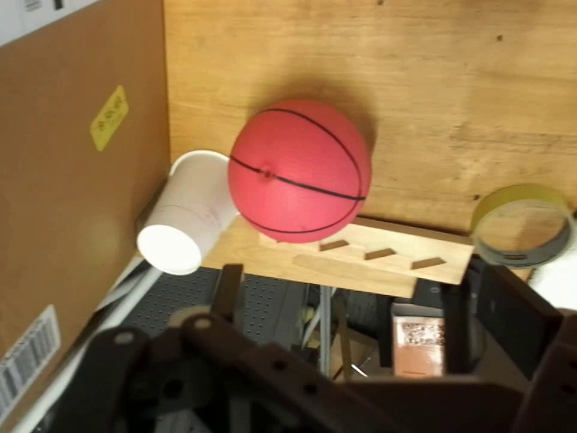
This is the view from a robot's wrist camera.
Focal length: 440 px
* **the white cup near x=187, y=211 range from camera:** 0.394 metres
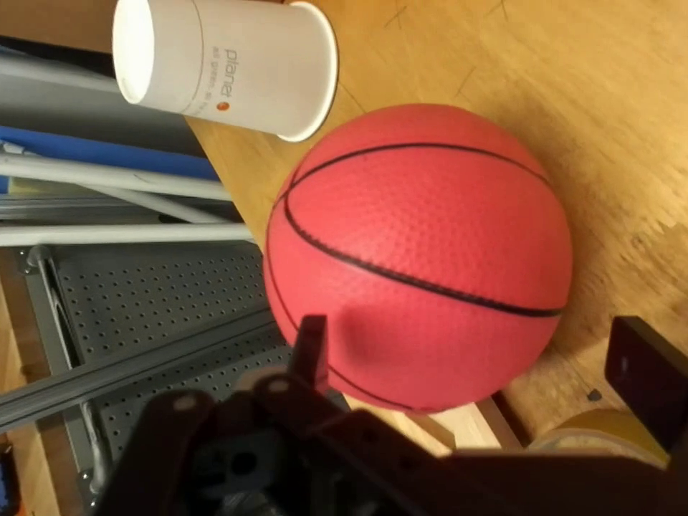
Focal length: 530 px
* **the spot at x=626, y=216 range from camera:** 0.203 metres
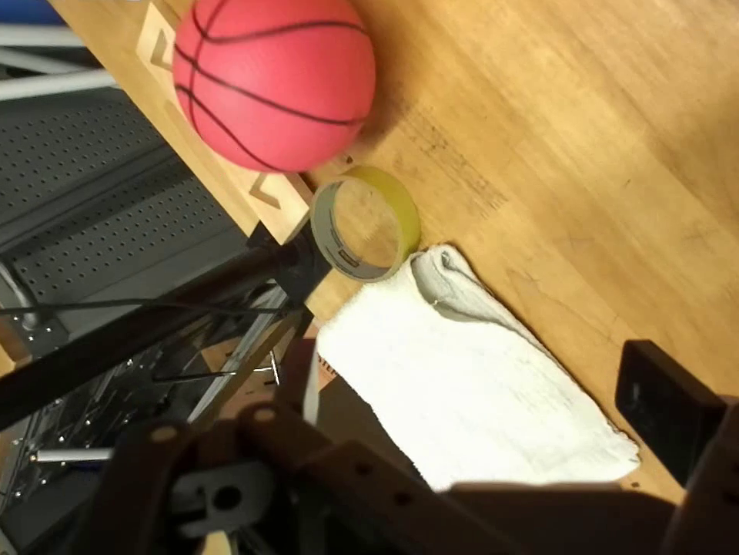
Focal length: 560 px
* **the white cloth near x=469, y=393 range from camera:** 0.424 metres
